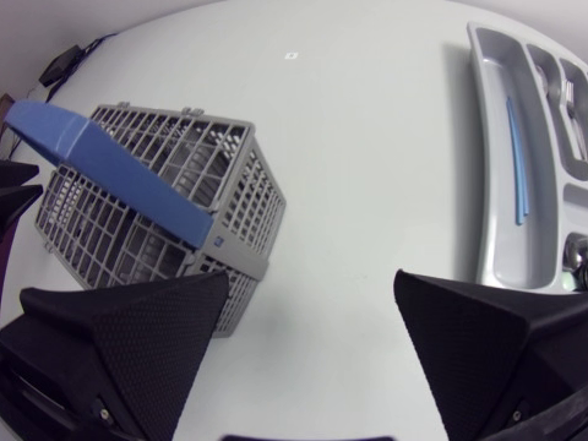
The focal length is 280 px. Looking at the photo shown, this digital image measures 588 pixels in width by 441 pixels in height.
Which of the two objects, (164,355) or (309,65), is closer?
(164,355)

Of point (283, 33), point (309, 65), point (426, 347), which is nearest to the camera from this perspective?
point (426, 347)

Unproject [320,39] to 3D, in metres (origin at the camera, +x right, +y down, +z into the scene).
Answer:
(0.036, -0.278, 0.363)

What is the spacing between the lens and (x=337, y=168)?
0.28m

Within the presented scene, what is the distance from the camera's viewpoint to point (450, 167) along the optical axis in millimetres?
253

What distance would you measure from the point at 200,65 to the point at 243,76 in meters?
0.11

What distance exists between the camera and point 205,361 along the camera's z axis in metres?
0.24

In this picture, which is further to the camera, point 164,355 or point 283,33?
point 283,33

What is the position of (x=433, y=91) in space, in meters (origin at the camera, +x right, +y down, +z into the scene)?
(0.172, -0.161, 0.290)

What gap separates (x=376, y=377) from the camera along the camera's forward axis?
0.665 ft

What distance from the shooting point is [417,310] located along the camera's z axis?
9.4cm

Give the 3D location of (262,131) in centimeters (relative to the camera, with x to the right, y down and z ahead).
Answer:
(-3.8, -10.4, 31.6)

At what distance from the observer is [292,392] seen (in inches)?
8.35

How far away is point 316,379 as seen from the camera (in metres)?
0.21

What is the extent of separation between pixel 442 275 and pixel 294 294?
135 mm

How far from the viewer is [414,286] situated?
97mm

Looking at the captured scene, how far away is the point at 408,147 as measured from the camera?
0.887 feet

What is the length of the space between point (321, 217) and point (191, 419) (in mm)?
249

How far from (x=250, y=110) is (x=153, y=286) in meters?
0.31

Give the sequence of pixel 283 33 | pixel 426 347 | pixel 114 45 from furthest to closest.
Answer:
pixel 114 45 > pixel 283 33 > pixel 426 347

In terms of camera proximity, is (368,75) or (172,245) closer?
(172,245)

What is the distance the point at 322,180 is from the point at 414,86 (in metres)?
0.18

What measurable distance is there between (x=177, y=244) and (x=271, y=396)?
0.536 ft
